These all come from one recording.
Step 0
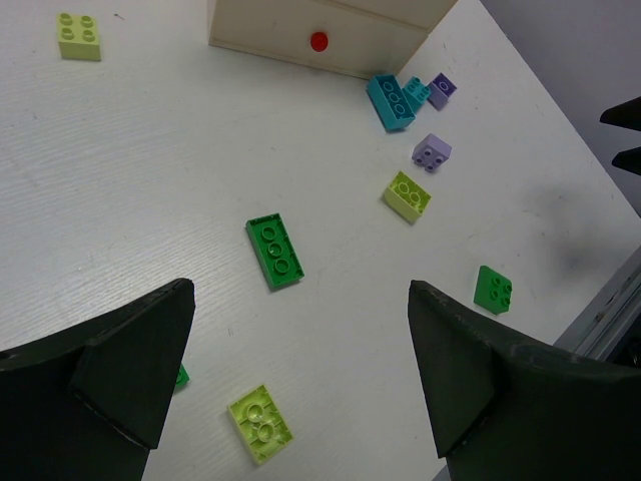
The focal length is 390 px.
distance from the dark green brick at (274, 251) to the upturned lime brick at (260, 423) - 14 cm
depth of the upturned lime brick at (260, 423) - 29 cm
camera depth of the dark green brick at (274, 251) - 36 cm
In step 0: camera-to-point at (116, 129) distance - 35 cm
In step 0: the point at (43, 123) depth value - 32 cm
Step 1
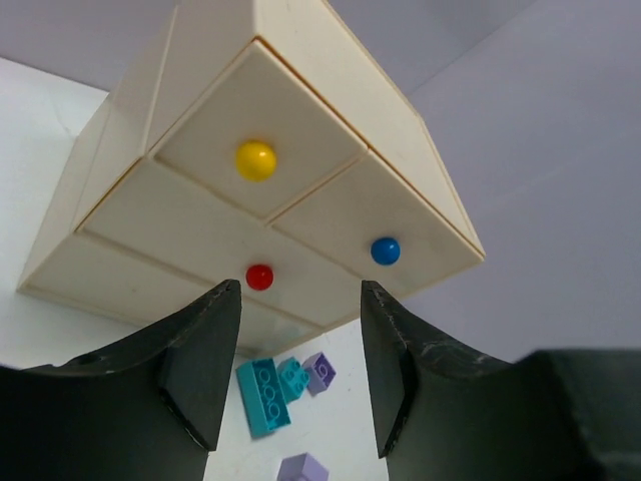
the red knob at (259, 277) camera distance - 27 cm
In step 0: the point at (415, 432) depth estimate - 35 cm
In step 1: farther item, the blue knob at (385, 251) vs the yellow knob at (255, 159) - the blue knob
